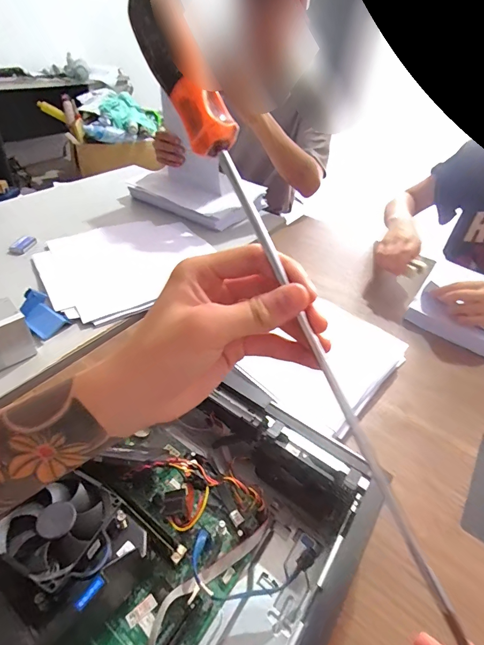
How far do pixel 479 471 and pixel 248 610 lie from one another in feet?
1.055

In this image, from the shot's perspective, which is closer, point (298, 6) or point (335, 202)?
point (298, 6)

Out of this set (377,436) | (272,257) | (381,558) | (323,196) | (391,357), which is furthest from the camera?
(323,196)

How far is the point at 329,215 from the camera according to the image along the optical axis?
54.10 inches

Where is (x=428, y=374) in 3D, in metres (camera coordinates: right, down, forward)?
(0.291, 0.080, 0.597)

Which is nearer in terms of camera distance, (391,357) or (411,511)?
(411,511)

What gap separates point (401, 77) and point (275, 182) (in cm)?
47.5

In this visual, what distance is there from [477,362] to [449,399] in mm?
110

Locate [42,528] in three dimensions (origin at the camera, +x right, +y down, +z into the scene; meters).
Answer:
(-0.169, 0.173, 0.311)

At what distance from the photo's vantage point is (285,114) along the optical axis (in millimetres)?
1079

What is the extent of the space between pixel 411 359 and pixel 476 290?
0.158 meters

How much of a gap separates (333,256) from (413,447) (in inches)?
19.49

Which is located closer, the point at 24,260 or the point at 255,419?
the point at 255,419

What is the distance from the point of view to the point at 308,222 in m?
0.992

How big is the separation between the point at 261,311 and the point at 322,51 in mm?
1109

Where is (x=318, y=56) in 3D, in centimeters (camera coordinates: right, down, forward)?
(21.1, -74.5, 98.9)

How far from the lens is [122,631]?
31.6cm

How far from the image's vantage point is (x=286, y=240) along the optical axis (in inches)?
33.33

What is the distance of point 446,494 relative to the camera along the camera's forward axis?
17.49 inches

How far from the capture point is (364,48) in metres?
0.993

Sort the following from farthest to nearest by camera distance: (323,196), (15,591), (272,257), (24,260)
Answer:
(323,196)
(24,260)
(15,591)
(272,257)

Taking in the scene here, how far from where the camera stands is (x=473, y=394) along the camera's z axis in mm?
578

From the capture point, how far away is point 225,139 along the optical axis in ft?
0.672
